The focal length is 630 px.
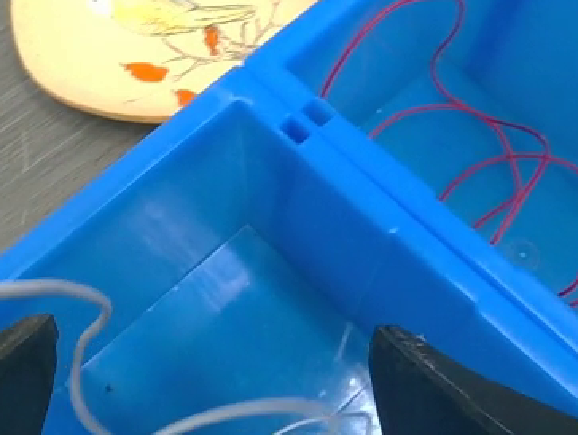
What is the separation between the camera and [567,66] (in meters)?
0.316

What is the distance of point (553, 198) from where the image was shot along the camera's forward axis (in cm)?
34.2

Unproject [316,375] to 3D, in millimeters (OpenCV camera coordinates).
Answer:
(13, 76, 300)

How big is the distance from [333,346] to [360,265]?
70 millimetres

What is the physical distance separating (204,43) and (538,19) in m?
0.177

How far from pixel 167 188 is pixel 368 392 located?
14.0 centimetres

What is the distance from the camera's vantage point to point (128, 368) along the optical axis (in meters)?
0.297

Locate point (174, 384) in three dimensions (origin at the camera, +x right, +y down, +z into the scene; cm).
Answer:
(-5.6, 8.1, 29.5)

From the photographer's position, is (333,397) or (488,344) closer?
(488,344)

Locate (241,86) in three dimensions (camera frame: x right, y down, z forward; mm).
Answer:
(-18, -49, 238)

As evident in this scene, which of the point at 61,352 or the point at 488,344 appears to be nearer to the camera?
the point at 488,344

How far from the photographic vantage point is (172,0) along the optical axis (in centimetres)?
38.6

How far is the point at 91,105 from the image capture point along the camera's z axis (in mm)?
335

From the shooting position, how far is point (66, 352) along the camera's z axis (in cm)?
27.1

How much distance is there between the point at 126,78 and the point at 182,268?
4.86 inches

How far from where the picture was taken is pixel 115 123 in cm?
35.9

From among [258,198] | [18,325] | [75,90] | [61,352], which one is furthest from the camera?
[75,90]

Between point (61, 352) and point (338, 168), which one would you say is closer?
point (338, 168)

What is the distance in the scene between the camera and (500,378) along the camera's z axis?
0.729ft

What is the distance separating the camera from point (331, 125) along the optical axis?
0.231 meters

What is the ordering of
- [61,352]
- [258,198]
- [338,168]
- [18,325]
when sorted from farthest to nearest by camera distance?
[258,198]
[61,352]
[338,168]
[18,325]

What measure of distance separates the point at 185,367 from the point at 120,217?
0.102 meters

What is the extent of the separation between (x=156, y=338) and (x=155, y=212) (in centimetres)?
8.6
